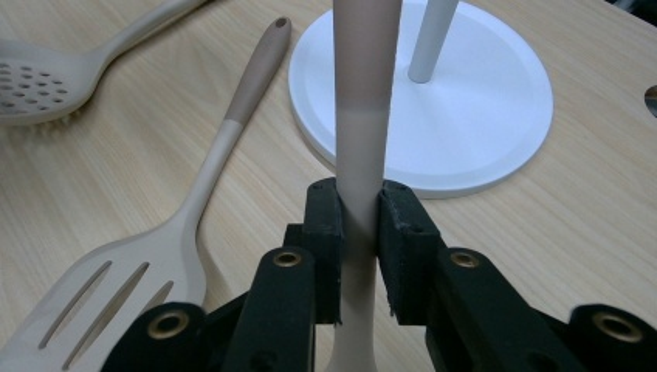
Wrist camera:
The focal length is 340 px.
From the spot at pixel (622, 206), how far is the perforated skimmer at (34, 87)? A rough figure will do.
About 437 mm.

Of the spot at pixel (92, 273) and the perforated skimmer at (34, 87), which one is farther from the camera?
The perforated skimmer at (34, 87).

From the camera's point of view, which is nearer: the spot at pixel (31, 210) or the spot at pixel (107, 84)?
The spot at pixel (31, 210).

